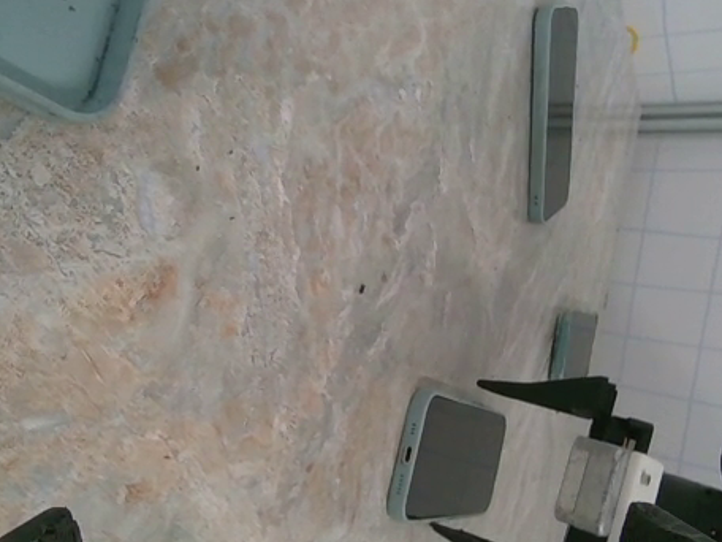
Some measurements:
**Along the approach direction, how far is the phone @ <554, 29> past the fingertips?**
390 millimeters

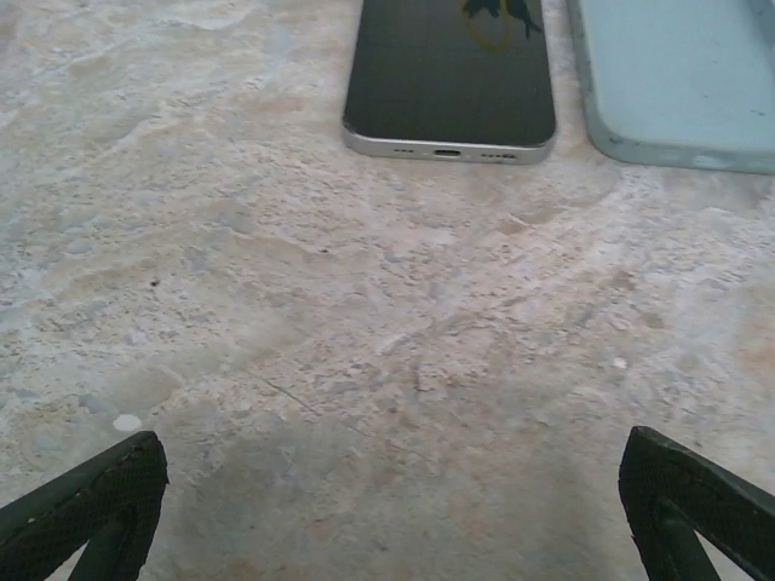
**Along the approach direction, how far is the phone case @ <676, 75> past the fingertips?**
121 millimeters

